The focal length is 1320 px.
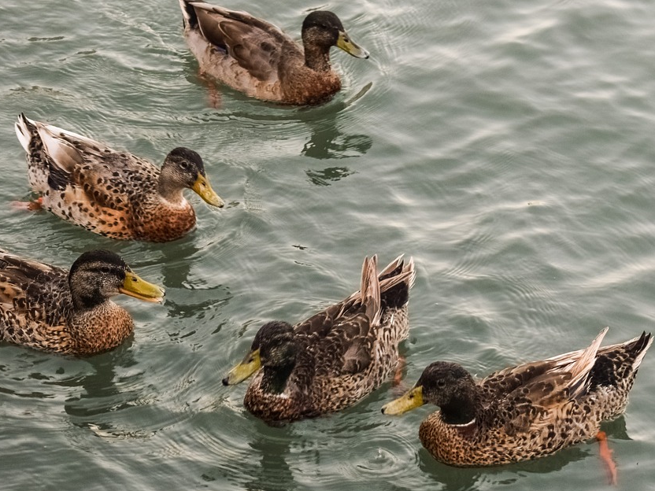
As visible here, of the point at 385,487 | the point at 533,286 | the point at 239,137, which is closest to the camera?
the point at 385,487

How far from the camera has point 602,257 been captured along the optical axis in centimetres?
1190

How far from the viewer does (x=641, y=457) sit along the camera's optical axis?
392 inches

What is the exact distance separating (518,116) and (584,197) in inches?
60.2

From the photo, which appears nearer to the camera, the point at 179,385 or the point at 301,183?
the point at 179,385

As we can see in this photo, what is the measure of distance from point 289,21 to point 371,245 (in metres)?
4.42

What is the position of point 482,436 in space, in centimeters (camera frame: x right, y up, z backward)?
(117, -143, -996)

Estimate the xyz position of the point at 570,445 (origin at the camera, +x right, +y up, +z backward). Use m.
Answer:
(1.86, -1.54, -10.20)

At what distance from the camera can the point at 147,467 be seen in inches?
376

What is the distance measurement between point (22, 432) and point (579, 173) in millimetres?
6037

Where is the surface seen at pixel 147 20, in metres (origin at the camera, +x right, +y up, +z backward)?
(-2.09, 2.62, -15.30)

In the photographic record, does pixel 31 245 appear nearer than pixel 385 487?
No

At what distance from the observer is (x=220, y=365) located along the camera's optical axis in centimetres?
1066

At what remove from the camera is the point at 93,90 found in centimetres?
1408

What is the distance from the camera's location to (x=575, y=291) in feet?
37.6

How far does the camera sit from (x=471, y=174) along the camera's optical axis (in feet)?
42.6

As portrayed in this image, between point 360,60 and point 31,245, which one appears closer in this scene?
point 31,245

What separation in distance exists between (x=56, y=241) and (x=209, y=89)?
115 inches

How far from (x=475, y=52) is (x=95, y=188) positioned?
15.7ft

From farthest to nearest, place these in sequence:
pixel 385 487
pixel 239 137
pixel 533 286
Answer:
pixel 239 137, pixel 533 286, pixel 385 487

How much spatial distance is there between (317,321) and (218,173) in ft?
9.18

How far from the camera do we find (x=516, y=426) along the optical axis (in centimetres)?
998

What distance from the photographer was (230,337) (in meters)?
11.0
